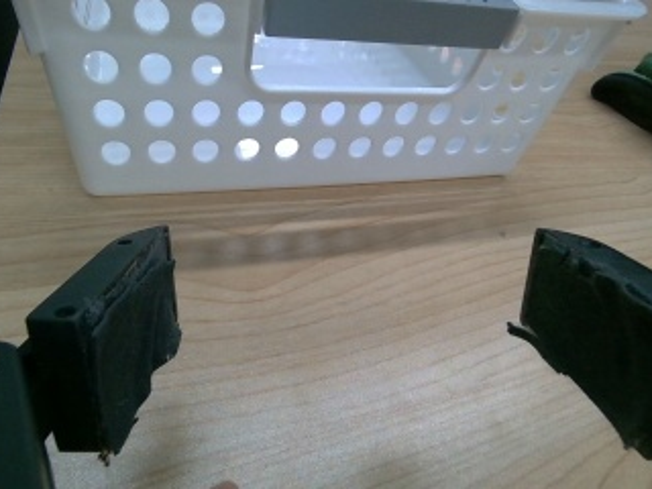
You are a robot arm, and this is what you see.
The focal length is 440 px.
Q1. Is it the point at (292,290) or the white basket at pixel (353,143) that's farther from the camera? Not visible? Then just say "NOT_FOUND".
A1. the white basket at pixel (353,143)

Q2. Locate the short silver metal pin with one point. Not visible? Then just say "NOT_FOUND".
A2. NOT_FOUND

